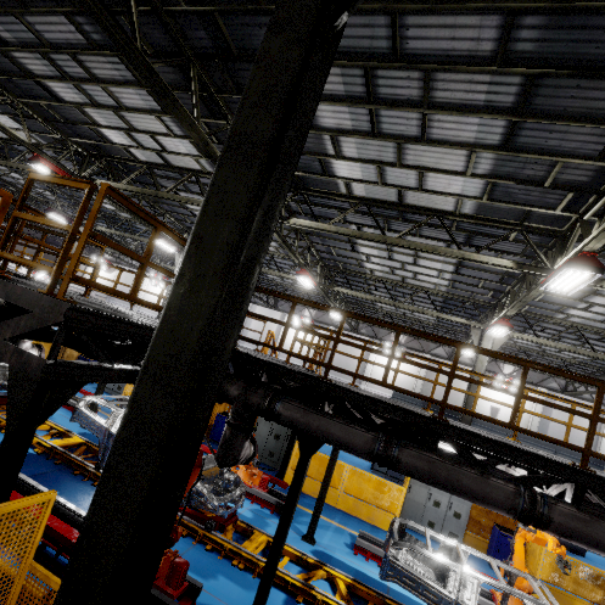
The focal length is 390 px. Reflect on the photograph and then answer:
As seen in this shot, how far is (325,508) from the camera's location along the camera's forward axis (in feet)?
42.8

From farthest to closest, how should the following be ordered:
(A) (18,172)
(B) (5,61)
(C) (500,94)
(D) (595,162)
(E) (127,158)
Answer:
(A) (18,172)
(E) (127,158)
(B) (5,61)
(D) (595,162)
(C) (500,94)

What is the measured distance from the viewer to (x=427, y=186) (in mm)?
9362

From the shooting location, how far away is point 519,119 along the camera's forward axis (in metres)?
6.46

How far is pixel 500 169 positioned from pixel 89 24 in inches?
333

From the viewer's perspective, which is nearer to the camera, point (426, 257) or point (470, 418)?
point (426, 257)

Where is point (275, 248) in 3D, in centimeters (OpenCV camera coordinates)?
(-134, -259, 1884)

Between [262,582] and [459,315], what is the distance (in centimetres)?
1691

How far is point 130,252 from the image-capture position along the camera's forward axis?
4.64m

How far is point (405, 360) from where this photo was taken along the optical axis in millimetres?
6778

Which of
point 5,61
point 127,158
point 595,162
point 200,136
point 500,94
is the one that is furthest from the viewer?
point 127,158

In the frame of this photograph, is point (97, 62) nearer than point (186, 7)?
No

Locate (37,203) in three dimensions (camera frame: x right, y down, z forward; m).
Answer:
(-19.40, -7.19, 27.45)

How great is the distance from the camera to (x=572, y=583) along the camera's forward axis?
37.9 feet

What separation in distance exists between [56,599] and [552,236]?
35.6ft

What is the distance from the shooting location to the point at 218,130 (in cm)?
844

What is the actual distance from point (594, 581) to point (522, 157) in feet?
39.6

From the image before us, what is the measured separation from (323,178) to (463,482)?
783 cm

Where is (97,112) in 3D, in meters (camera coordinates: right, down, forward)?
(-5.78, -5.35, 10.74)

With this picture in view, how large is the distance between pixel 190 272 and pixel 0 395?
12.2 metres

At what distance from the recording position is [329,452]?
22236 millimetres

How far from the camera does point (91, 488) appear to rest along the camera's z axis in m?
8.86

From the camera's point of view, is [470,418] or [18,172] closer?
[470,418]
